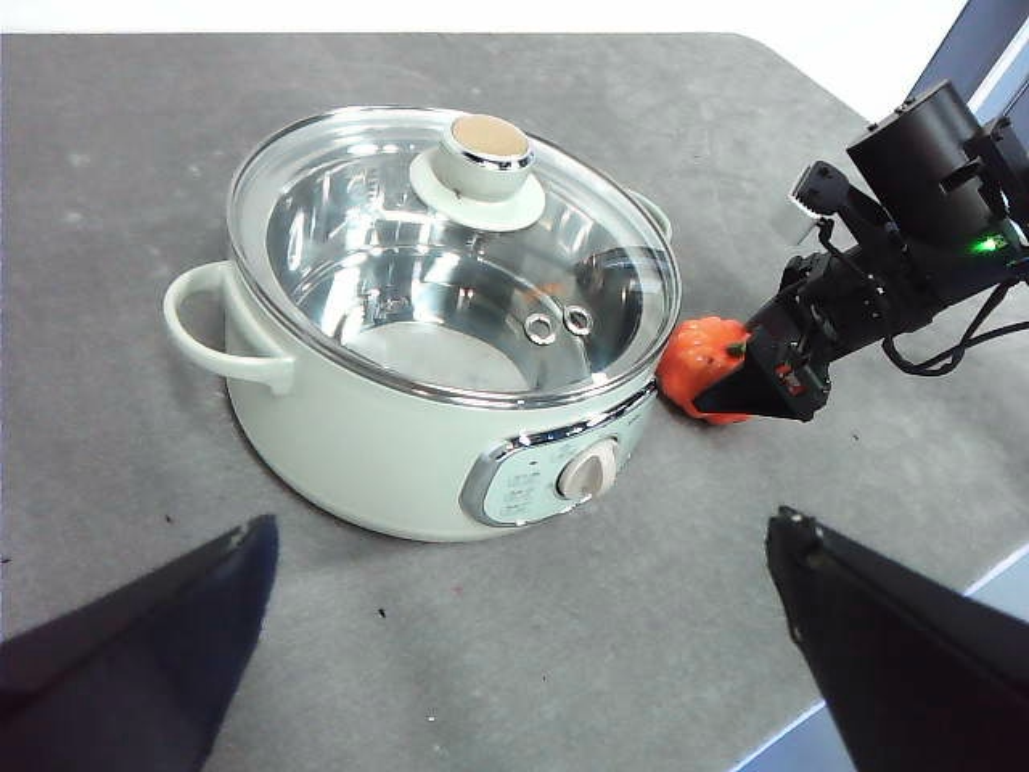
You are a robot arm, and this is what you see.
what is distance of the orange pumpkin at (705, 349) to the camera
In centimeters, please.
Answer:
Looks like 50.6 centimeters.
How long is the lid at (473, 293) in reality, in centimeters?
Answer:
23.8 centimeters or so.
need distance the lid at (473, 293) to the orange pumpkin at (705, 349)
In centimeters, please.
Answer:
Straight line: 16.6 centimeters.
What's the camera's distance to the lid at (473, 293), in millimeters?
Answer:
Roughly 511 millimeters from the viewpoint.
